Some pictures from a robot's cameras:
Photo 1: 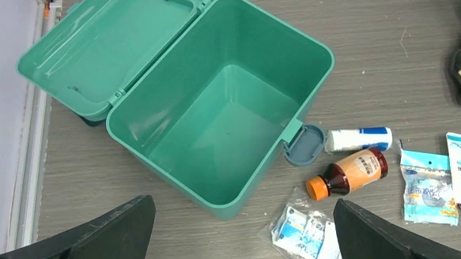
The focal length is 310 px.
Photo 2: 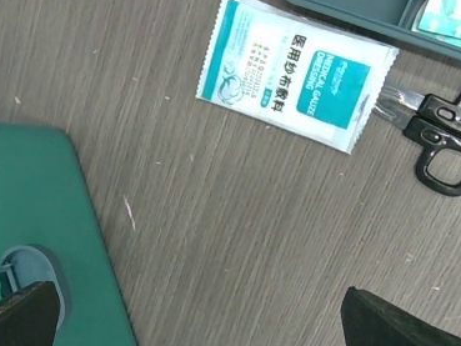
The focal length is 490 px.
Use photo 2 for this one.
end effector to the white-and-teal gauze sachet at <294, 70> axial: 7 inches
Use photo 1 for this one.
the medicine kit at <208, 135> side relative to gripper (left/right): left
